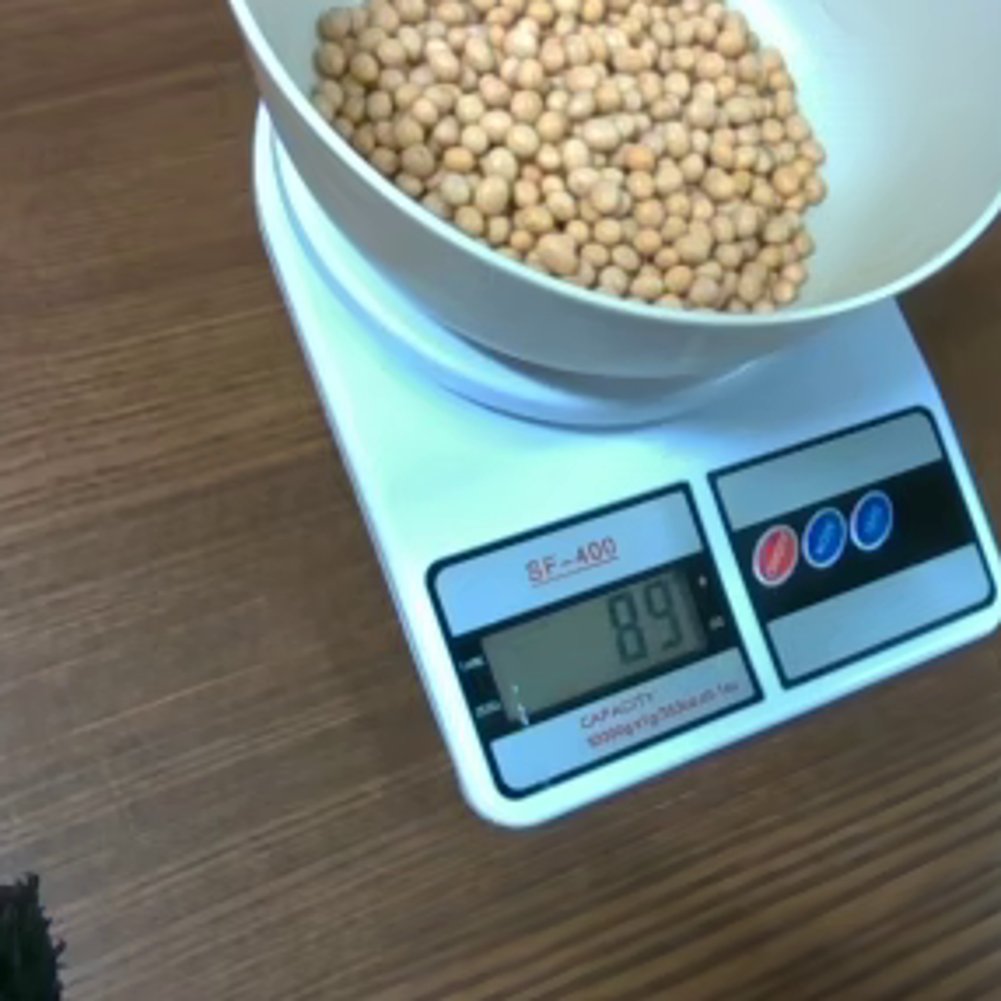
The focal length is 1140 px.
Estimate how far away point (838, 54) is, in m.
0.279
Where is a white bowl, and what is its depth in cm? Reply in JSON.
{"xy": [897, 8], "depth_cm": 26.3}
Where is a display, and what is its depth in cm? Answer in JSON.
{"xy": [624, 628], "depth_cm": 26.0}
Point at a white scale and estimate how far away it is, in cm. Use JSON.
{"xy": [687, 554], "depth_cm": 26.8}
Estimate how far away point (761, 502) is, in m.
0.276
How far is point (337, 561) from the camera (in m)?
0.267
